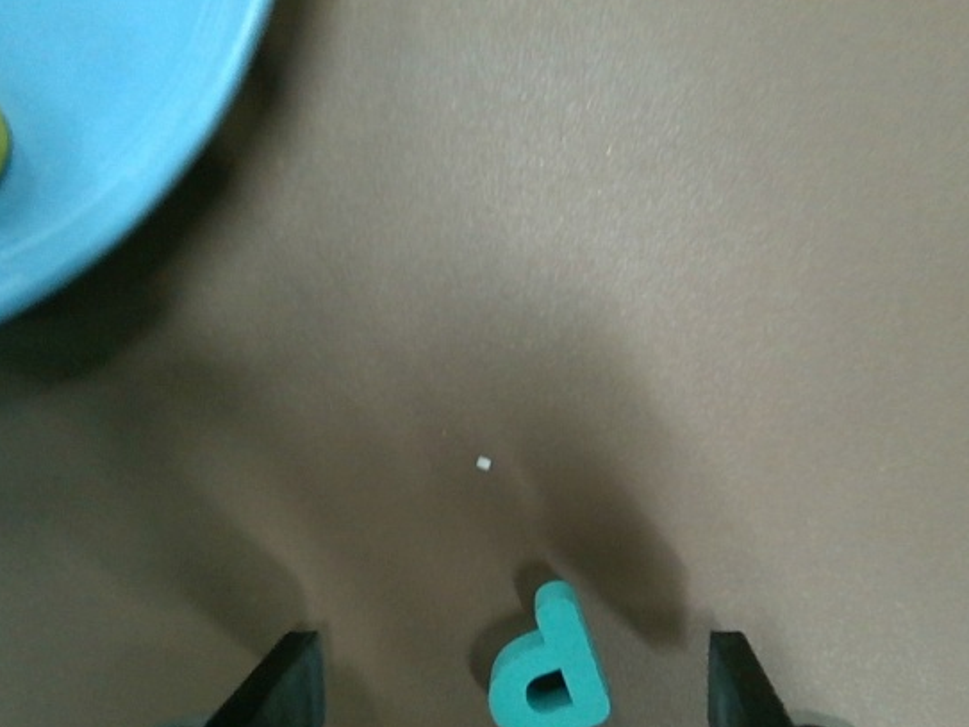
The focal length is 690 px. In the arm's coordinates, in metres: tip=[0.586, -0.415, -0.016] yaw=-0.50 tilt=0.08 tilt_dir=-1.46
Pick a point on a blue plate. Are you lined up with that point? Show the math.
Blue plate: pixel (116, 50)
Going straight down, the gripper lands at: (517, 650)
Gap right in the image ≈ -0.073 m
Gap up in the image ≈ 0.131 m
Image right, in the arm's axes = (cos(yaw), sin(yaw)) = (cos(-0.50), sin(-0.50)) = (0.878, -0.479)
Image up, in the arm's axes = (-sin(yaw), cos(yaw)) = (0.479, 0.878)
Move = gap right × image right + gap up × image up = -0.073 × (0.878, -0.479) + 0.131 × (0.479, 0.878) = (-0.001, 0.150) m
Goal = tip + move = (0.586, -0.415) + (-0.001, 0.150) = (0.585, -0.265) m
Distance to move = √((-0.001)² + 0.150²) = 0.150 m
Lined up (within 0.02 m)? 0.150 ≥ 0.02, so no
